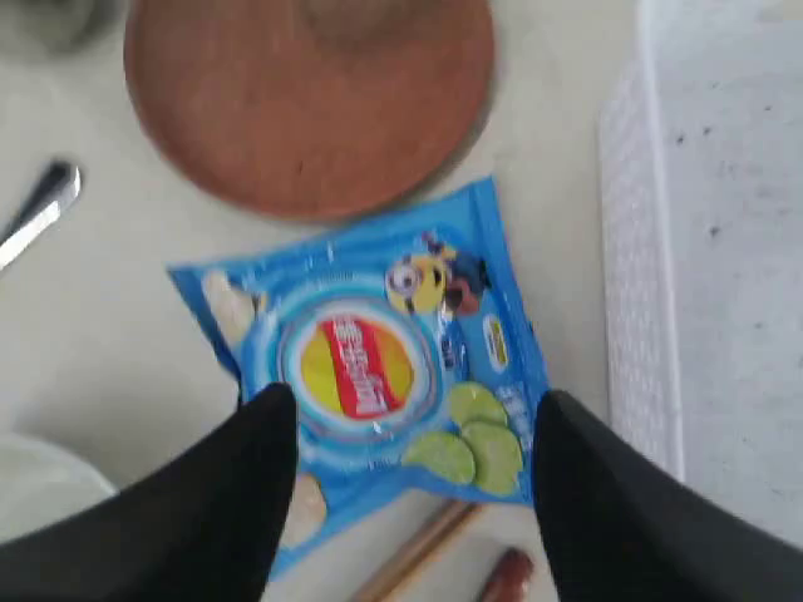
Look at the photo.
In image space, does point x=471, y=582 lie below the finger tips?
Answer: yes
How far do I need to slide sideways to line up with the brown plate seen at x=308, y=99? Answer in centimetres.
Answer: left: 4.0 centimetres
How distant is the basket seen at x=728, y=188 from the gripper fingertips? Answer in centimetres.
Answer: 20.0 centimetres
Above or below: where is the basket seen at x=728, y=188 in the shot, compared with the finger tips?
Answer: above
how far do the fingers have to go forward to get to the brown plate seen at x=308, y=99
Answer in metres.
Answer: 0.178 metres
